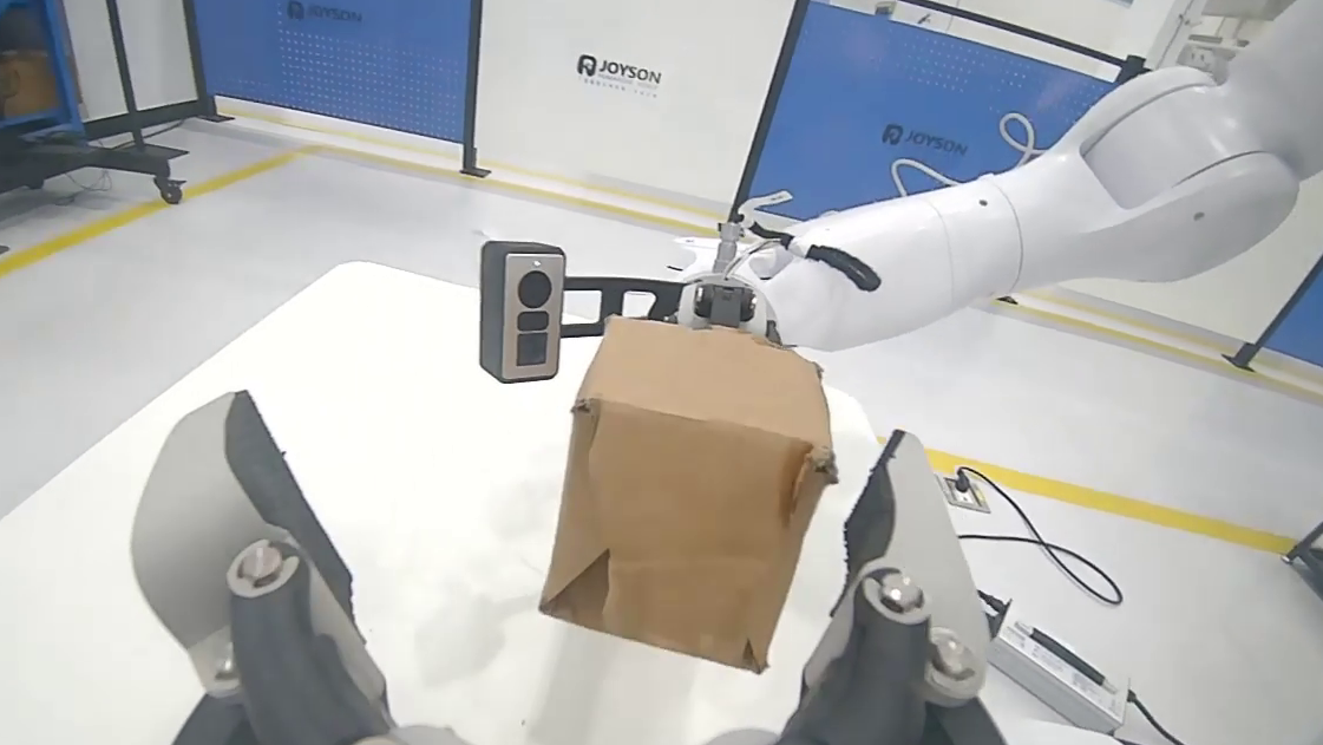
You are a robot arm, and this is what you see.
If a gripper is opened to exactly fit the cardboard located at column 698, row 472 and then used on the blue fence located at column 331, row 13, would the opening be too narrow or too wide?
Options: too narrow | too wide

too narrow

To set a sponge in the same half of the image as the blue fence, should the robot put it in the left or right half?
Options: right | left

left

